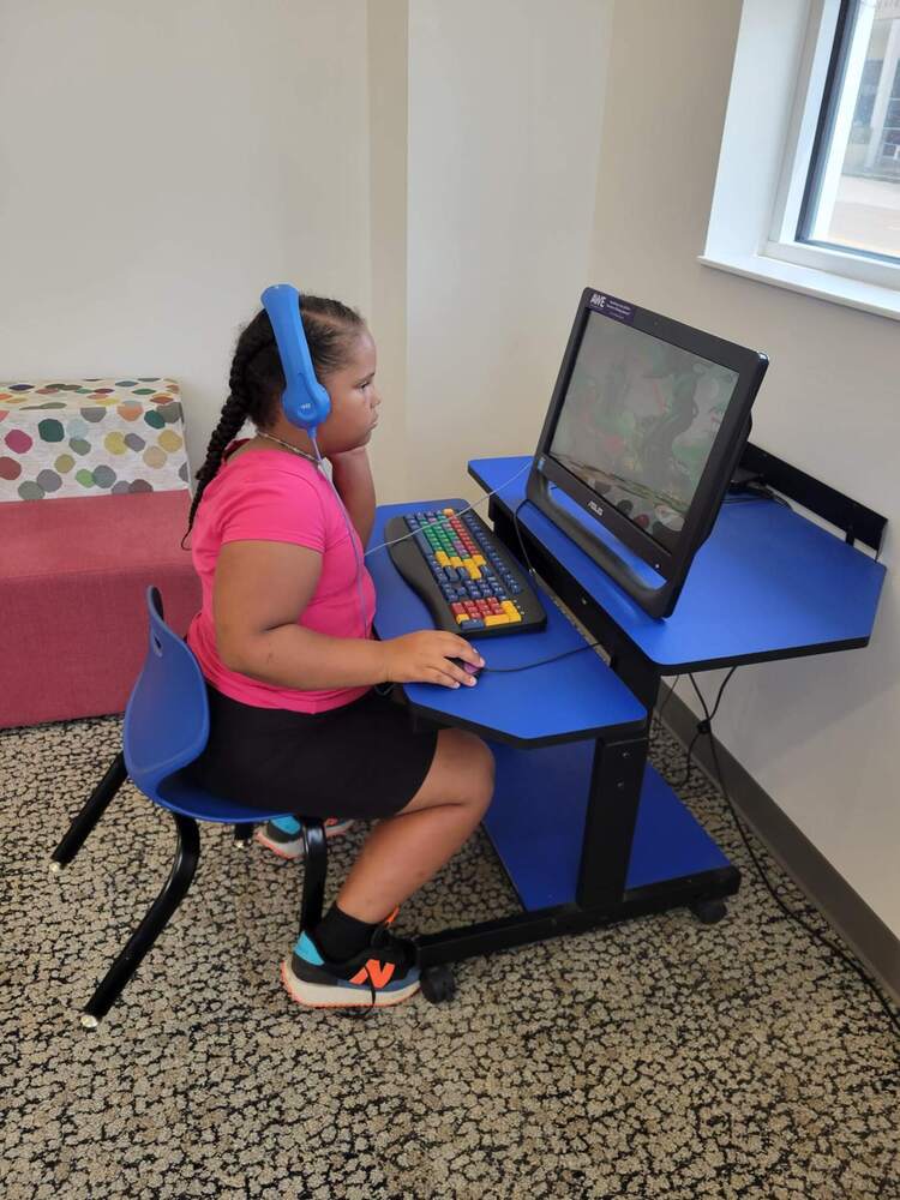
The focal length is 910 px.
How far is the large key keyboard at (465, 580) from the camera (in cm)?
146.2
